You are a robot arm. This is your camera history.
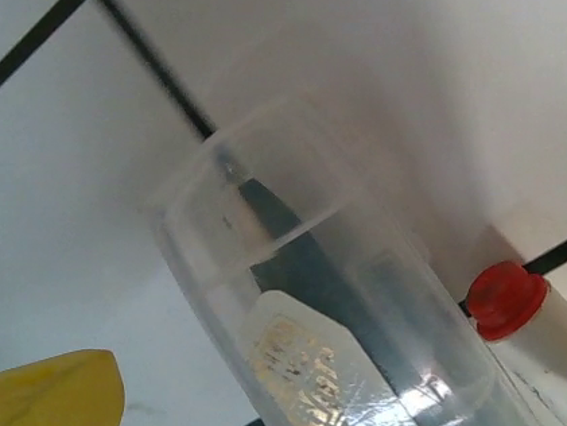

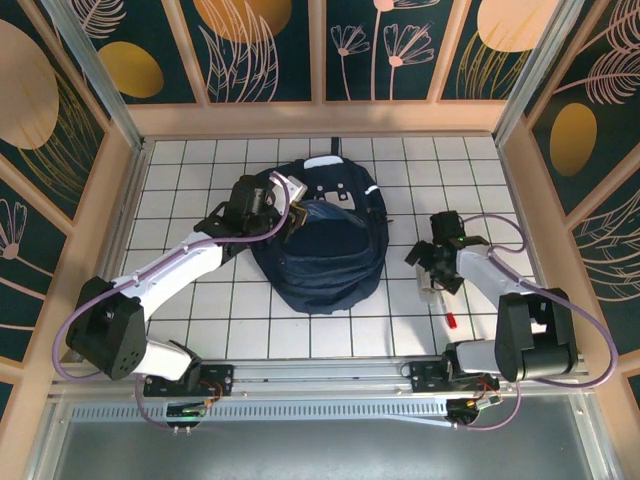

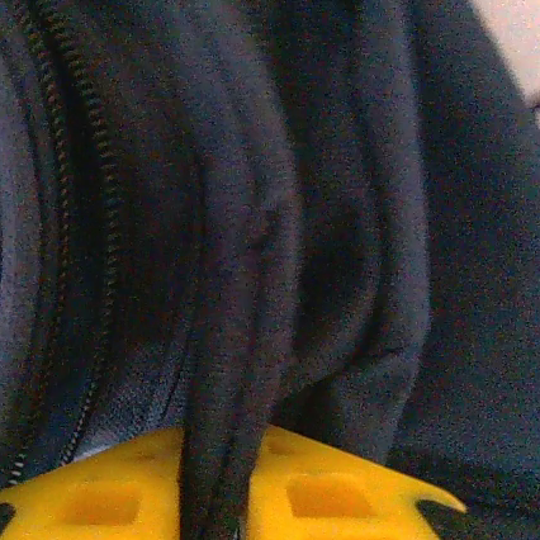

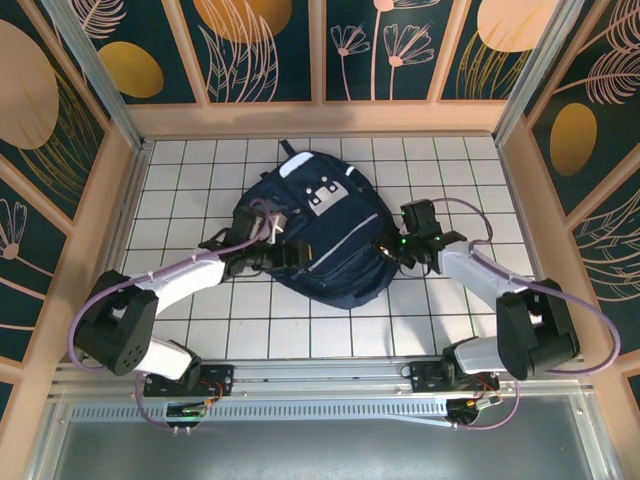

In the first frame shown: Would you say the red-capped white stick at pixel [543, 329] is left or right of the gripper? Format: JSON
{"answer": "right"}

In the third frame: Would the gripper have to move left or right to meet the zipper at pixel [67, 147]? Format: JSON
{"answer": "left"}

